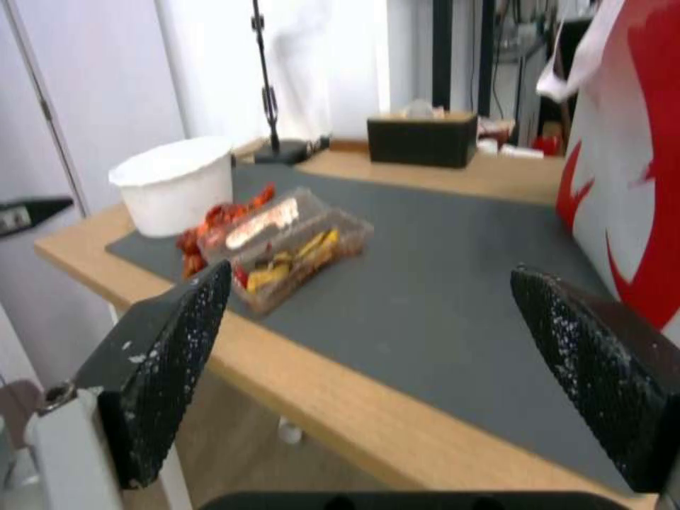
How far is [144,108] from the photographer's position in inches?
49.67

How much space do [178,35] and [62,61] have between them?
365mm

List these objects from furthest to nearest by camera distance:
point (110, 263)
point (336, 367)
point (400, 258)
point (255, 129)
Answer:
point (255, 129)
point (110, 263)
point (400, 258)
point (336, 367)

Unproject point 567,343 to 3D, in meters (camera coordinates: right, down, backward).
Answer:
(0.063, 0.018, -0.094)

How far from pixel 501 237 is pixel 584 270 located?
0.113 m

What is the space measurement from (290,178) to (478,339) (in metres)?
0.545

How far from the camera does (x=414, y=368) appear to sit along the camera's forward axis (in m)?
0.345

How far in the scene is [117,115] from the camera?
119.9 cm

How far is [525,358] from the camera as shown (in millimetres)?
335

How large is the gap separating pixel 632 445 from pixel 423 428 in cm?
23.0

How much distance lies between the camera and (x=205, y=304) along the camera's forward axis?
0.102 m

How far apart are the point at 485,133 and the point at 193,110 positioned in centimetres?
111.4

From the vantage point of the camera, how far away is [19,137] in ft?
3.330

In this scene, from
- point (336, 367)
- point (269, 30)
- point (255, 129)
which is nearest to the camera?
point (336, 367)

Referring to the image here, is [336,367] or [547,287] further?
[336,367]

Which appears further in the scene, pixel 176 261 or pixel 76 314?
pixel 76 314

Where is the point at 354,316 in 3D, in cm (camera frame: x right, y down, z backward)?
(1.8, 5.4, -41.4)

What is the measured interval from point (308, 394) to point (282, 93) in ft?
2.959

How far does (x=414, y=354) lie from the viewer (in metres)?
0.358

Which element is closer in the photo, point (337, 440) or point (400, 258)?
point (337, 440)

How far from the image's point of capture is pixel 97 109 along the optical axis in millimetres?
1149

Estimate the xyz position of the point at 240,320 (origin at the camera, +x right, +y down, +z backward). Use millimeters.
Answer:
(-124, 60, -435)

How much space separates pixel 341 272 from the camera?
1.599 ft
